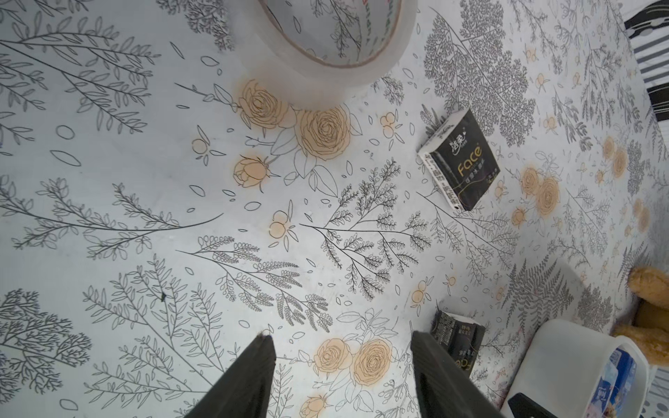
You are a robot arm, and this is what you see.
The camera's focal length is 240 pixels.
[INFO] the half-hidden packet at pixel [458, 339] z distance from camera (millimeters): 205
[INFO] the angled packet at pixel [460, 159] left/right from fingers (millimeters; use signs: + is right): 95
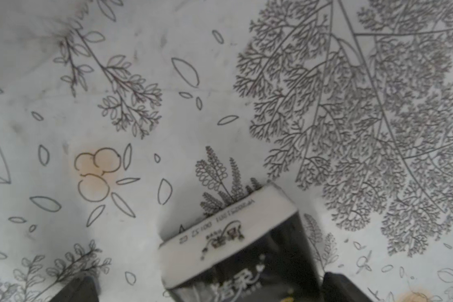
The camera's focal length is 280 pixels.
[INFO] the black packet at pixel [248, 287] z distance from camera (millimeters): 85
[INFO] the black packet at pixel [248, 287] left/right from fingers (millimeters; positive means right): 14
